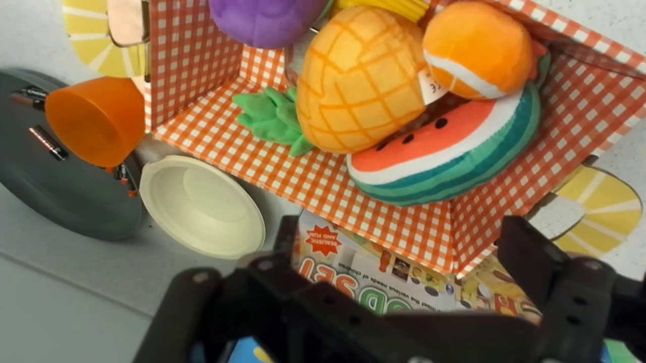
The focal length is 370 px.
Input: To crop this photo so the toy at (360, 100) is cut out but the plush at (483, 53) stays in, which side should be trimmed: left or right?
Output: left
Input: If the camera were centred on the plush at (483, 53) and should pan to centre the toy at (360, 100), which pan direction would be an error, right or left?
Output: right
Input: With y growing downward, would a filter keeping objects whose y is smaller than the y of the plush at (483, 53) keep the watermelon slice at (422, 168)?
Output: no
